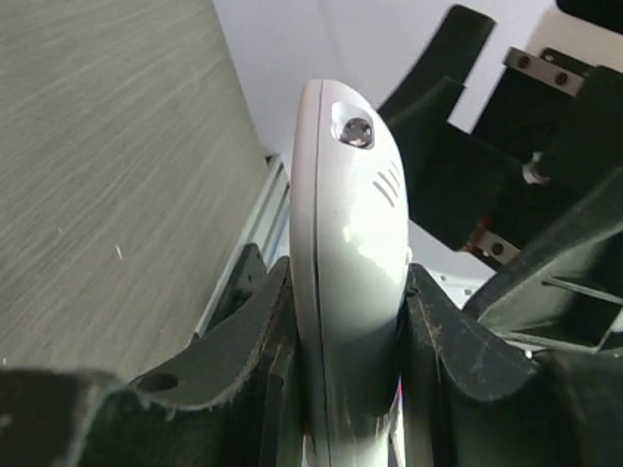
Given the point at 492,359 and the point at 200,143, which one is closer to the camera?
the point at 492,359

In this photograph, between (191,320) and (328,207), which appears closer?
(328,207)

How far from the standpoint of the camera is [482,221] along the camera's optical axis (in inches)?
9.92

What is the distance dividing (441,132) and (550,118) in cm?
4.9

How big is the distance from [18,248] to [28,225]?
0.015 meters

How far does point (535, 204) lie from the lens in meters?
0.246

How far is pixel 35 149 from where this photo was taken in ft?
1.018

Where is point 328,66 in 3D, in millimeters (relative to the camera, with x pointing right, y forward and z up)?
(20, 680, 199)

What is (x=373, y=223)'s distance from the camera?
90 mm

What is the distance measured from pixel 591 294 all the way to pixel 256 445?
0.561 feet

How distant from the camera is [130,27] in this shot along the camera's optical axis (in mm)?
432

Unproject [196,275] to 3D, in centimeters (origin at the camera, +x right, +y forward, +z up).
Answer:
(-9.0, 46.7, -3.2)

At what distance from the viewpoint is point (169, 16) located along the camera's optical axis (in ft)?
1.663

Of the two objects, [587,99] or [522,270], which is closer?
[522,270]

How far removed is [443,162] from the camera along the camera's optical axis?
26.1 cm

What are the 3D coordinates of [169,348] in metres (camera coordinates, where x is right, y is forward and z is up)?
(-0.095, 0.407, -0.078)

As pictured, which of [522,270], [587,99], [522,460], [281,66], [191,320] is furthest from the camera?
[281,66]

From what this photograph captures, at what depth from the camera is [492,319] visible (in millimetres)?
176

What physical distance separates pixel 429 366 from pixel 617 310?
0.533 feet

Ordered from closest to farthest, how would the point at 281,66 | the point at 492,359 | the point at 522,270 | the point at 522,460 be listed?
the point at 522,460 < the point at 492,359 < the point at 522,270 < the point at 281,66

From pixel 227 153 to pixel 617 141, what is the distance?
42.4 centimetres

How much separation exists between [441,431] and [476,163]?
0.202 metres

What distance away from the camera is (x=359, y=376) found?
10.1cm
